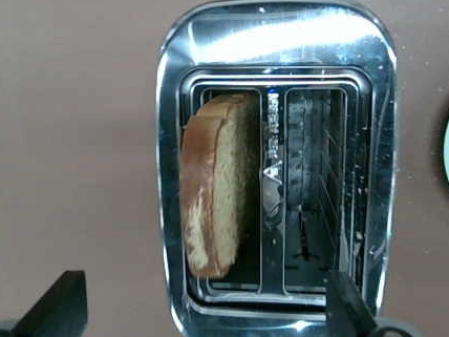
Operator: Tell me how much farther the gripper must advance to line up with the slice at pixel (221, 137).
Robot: ~70 mm
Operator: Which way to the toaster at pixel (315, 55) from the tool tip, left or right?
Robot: right
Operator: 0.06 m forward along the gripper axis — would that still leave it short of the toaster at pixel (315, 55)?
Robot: yes
